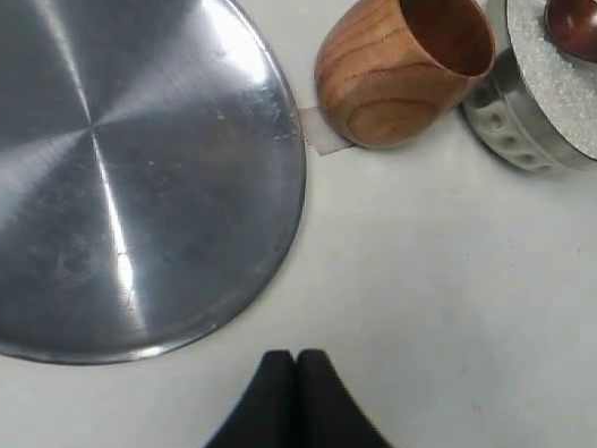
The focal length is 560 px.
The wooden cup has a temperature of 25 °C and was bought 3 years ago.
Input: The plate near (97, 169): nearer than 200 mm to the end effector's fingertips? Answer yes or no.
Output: Yes
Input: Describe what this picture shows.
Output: A round metal plate, a brown wooden cup and a metal container holding white granular material sit on a pale surface, with a dark gripper at the bottom edge.
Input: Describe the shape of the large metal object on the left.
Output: It is flat and round, like a disc.
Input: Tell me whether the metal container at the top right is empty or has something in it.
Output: has something in it
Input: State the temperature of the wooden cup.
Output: 25 °C
